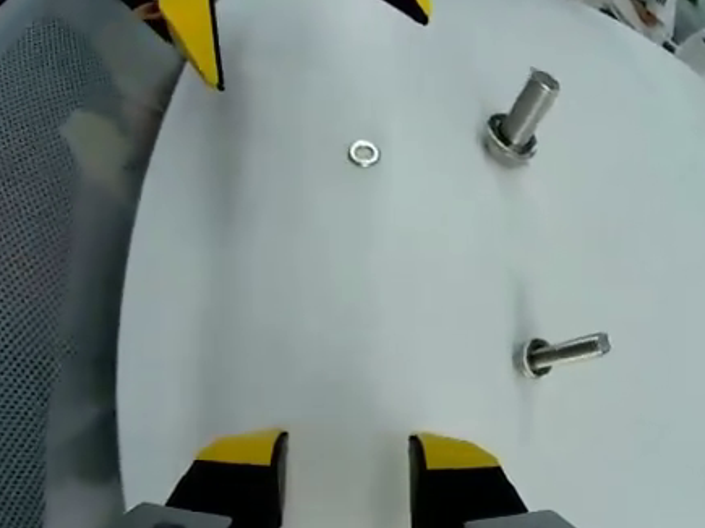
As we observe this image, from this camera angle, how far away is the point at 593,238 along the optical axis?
0.187m

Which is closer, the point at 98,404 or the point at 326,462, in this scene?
the point at 326,462

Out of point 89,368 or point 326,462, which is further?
point 89,368

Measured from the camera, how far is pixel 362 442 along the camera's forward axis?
143 mm

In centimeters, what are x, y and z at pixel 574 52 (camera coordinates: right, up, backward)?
(25.5, 24.5, -27.5)

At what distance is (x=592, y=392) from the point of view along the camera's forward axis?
0.500 feet

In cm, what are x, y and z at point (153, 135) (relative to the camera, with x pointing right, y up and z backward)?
(-15.8, 10.7, -22.9)

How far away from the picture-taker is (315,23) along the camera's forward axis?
253mm

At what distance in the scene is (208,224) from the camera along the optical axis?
178mm

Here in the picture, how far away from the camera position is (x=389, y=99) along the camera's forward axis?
8.50 inches

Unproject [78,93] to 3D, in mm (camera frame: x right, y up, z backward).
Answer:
(-185, 123, -158)

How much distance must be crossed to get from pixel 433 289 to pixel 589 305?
102 mm

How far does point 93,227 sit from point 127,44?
157mm

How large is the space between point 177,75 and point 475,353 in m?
0.315

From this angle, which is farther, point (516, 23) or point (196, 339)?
point (516, 23)

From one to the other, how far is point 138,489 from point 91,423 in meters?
0.061

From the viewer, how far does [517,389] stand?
0.153 meters

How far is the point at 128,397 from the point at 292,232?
12.6cm

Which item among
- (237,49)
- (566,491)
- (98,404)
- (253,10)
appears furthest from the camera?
(253,10)

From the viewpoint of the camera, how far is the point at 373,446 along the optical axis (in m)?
0.142

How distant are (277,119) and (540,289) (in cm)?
19.0

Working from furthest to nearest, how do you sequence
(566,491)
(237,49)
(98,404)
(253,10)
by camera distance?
(253,10) > (237,49) > (98,404) > (566,491)

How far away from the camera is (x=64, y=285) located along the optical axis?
0.515ft
